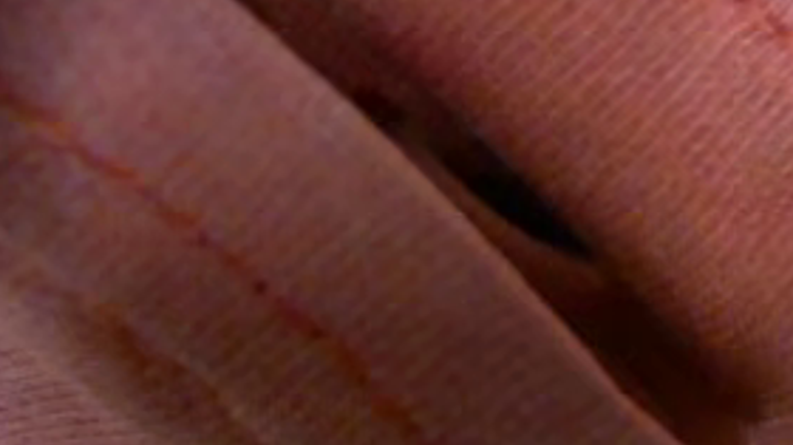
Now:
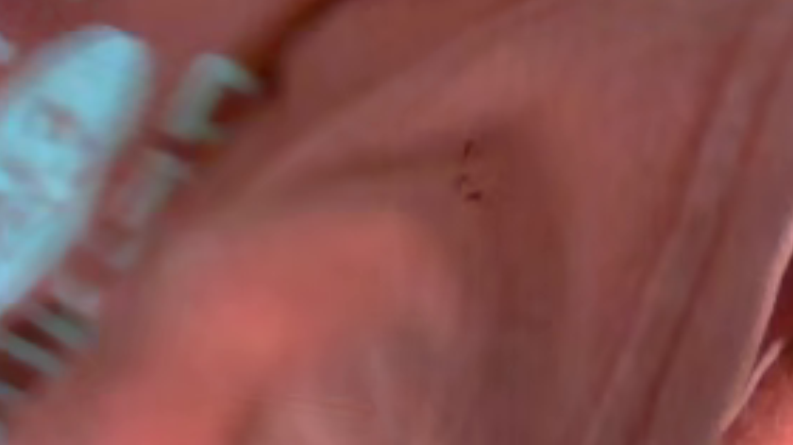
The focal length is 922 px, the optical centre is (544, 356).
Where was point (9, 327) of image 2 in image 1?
out of view
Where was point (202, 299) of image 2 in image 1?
out of view
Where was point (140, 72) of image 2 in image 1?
out of view
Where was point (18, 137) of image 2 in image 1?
out of view
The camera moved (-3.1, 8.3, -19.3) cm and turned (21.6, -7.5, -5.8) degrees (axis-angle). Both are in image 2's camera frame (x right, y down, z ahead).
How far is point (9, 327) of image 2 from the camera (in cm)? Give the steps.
Same point in image 1: out of view, so can't triangulate
Depth by eye ≈ 32.5 cm
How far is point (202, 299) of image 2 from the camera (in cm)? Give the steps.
Same point in image 1: out of view, so can't triangulate
Depth by eye ≈ 28.7 cm
